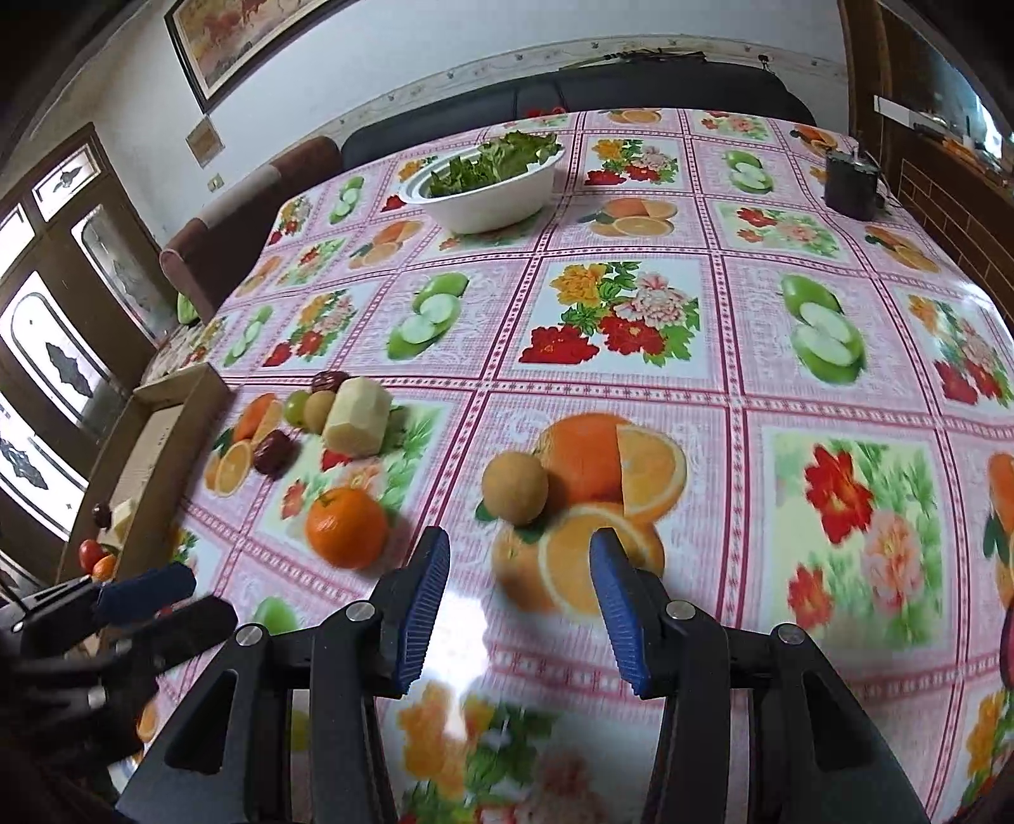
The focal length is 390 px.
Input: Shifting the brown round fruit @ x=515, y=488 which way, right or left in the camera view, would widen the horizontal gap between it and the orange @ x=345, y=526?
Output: right
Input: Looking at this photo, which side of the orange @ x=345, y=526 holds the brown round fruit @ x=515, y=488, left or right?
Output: right
